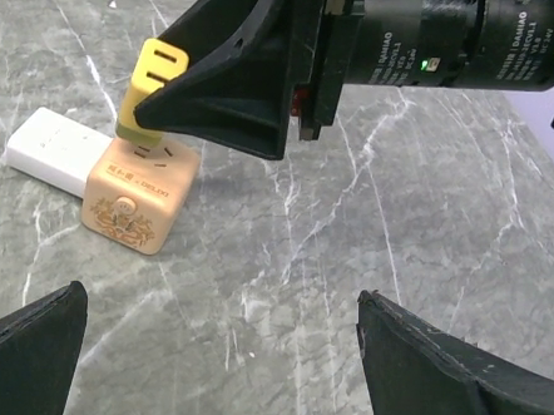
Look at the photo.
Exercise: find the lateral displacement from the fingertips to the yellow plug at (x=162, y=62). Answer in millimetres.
Looks like 38 millimetres to the left.
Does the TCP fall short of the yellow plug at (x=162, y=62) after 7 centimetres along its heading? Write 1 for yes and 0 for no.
1
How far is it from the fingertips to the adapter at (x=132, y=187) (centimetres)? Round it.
Something like 16 centimetres.
